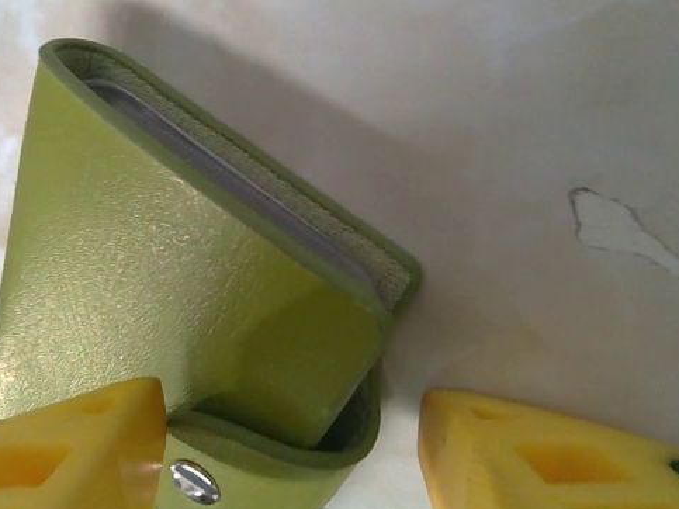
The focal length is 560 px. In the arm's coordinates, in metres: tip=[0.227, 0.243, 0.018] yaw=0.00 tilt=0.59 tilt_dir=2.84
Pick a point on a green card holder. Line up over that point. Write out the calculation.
Green card holder: pixel (197, 288)
Spot straight below the gripper: (299, 406)
Gap right in the picture ≈ -0.011 m
Gap up in the picture ≈ 0.023 m
Picture right, in the arm's axes = (cos(yaw), sin(yaw)) = (cos(0.00), sin(0.00)) = (1.000, 0.000)
Picture up, in the arm's axes = (-sin(yaw), cos(yaw)) = (0.000, 1.000)
Move = gap right × picture right + gap up × picture up = -0.011 × (1.000, 0.000) + 0.023 × (0.000, 1.000) = (-0.011, 0.023) m
Goal = tip + move = (0.227, 0.243) + (-0.011, 0.023) = (0.216, 0.266) m
Length of the move = √((-0.011)² + 0.023²) = 0.025 m
Lined up before moving (within 0.02 m)? 0.025 ≥ 0.02, so no
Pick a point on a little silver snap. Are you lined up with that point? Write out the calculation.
Little silver snap: pixel (193, 482)
Spot straight below the gripper: (299, 406)
Gap right in the picture ≈ -0.016 m
Gap up in the picture ≈ -0.016 m
Picture right, in the arm's axes = (cos(yaw), sin(yaw)) = (cos(0.00), sin(0.00)) = (1.000, 0.000)
Picture up, in the arm's axes = (-sin(yaw), cos(yaw)) = (0.000, 1.000)
Move = gap right × picture right + gap up × picture up = -0.016 × (1.000, 0.000) + (-0.016) × (0.000, 1.000) = (-0.016, -0.016) m
Goal = tip + move = (0.227, 0.243) + (-0.016, -0.016) = (0.211, 0.227) m
Length of the move = √((-0.016)² + (-0.016)²) = 0.023 m
Lined up (within 0.02 m)? 0.023 ≥ 0.02, so no
